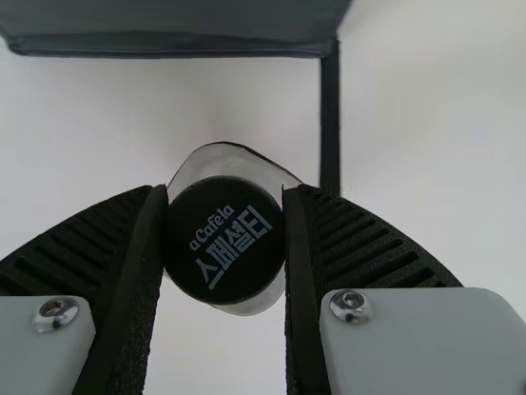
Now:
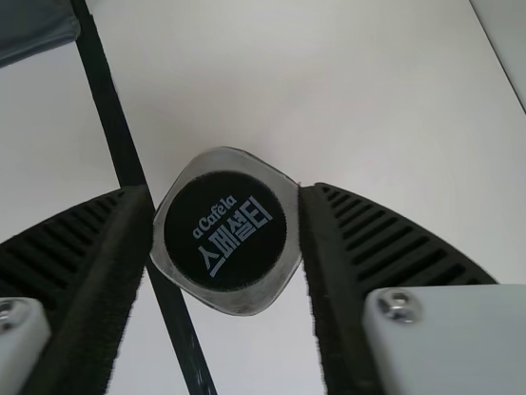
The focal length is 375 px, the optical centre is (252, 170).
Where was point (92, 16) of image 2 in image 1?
[337, 43]
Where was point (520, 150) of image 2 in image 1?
out of view
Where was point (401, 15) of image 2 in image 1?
out of view
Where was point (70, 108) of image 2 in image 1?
[296, 114]
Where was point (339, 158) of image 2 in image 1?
[505, 243]
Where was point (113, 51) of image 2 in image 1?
[346, 80]
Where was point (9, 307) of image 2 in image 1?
on the gripper
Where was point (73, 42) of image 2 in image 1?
[315, 59]
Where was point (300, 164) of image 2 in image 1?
[471, 236]
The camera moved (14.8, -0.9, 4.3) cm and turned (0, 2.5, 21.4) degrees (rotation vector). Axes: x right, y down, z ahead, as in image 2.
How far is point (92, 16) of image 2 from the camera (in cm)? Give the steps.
Same point in image 1: (337, 43)
Lens distortion: small
With the camera's turn undone = (337, 43) rotated by (0, -2.5, -21.4) degrees = (269, 25)
Disparity in x = 269 - 92 = 177 px
Pixels from centre = 269 - 252 = 17 px
Depth = (focal length · move right - pixels from centre · move ahead) / disparity = (375 · 14.8 - 17 · 4.3) / 177 = (5550 - 73.1) / 177 = 5476.9 / 177 = 30.9 cm
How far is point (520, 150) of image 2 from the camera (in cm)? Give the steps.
Same point in image 1: out of view, so can't triangulate
Depth by eye ≈ 29.1 cm
